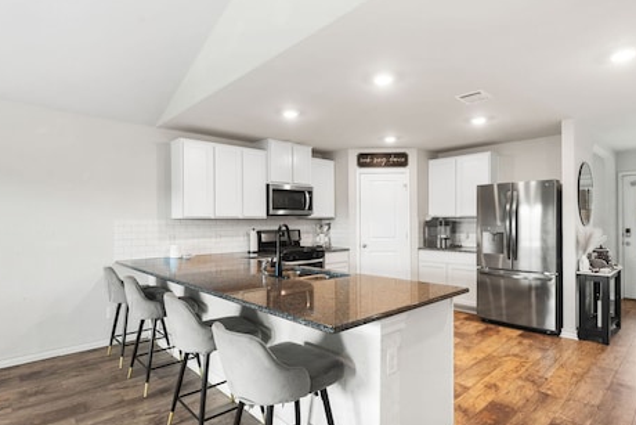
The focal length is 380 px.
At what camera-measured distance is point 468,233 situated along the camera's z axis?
5530 mm

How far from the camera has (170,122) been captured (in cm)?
415

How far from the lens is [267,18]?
2.50 m

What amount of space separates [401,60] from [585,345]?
339 cm

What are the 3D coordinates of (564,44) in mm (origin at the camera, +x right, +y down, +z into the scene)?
(1502, -1014, 2259)

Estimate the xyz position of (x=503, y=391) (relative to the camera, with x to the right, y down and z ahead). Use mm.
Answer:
(1399, 1340, 2752)

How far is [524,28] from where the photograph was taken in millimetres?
2075

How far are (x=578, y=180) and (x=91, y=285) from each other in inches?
207

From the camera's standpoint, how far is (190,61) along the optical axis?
3.41 m

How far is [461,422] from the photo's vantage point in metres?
2.35

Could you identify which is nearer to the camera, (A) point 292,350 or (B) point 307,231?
(A) point 292,350

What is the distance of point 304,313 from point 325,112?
251 cm

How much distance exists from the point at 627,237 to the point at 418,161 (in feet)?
11.6

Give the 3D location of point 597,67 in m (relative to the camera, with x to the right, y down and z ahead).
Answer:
(1.95, -1.01, 2.57)

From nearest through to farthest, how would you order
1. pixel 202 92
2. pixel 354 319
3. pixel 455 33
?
pixel 354 319, pixel 455 33, pixel 202 92

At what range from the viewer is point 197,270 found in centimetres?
320

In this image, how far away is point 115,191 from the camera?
404cm

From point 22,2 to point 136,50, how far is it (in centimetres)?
73

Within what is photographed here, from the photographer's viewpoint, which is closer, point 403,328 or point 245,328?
point 403,328

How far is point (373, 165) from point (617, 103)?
2942 millimetres

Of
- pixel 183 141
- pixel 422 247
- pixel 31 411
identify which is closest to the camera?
pixel 31 411

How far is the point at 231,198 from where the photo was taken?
4.52 metres

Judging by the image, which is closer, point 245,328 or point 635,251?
point 245,328
